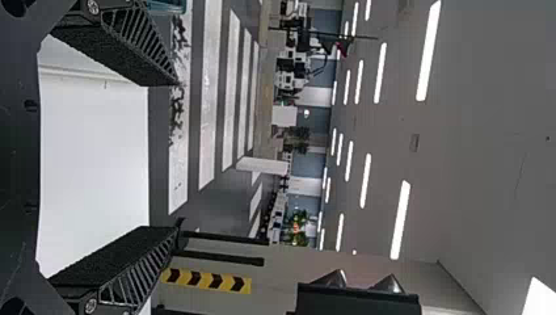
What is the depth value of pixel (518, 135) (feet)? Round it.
7 feet
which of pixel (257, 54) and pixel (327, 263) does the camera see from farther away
pixel (257, 54)
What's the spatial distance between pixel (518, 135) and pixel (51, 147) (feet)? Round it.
9 feet
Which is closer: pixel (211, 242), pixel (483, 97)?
pixel (483, 97)
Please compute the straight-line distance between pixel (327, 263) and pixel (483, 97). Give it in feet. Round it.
7 feet
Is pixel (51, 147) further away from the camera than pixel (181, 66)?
no
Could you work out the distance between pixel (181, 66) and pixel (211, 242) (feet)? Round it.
6 feet
